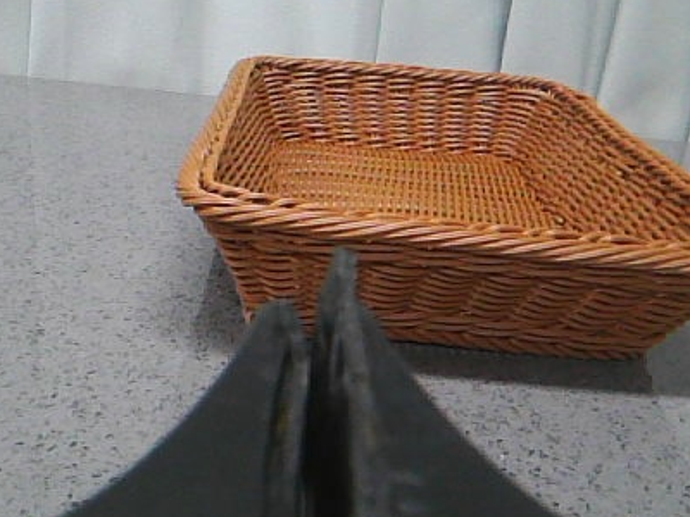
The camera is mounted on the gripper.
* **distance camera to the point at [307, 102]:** 612 millimetres
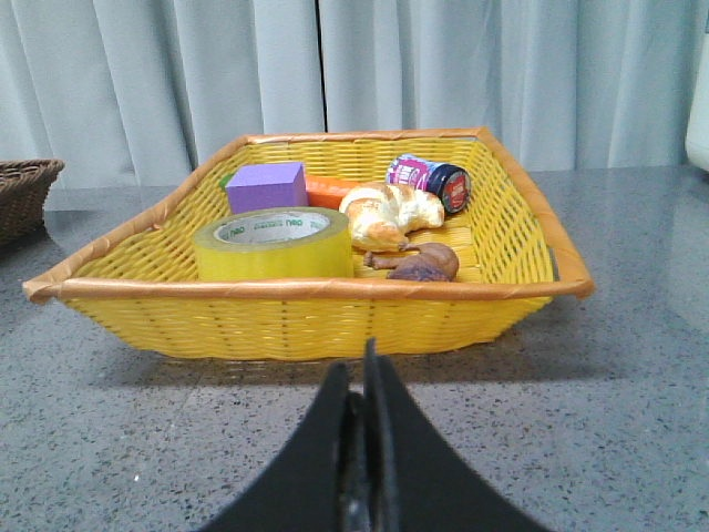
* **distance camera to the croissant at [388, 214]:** 462 millimetres
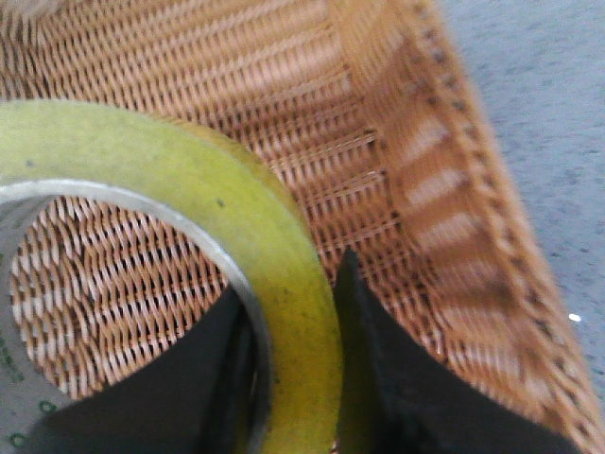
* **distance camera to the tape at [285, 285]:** 98 millimetres
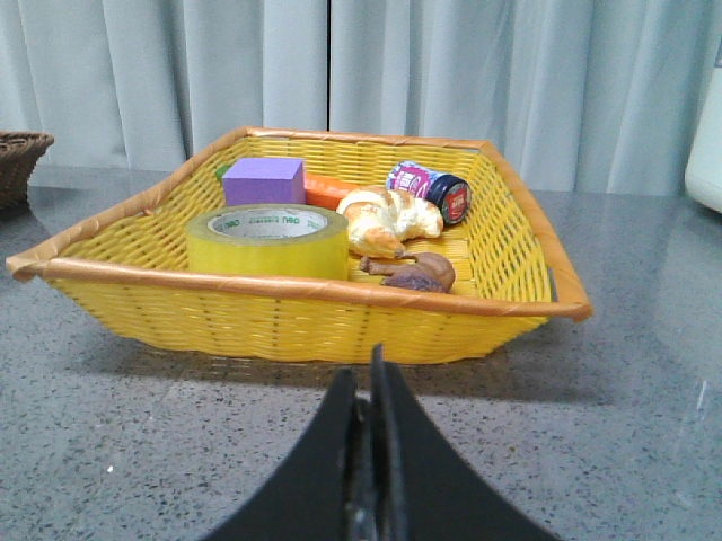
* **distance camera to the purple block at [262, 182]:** 466 millimetres
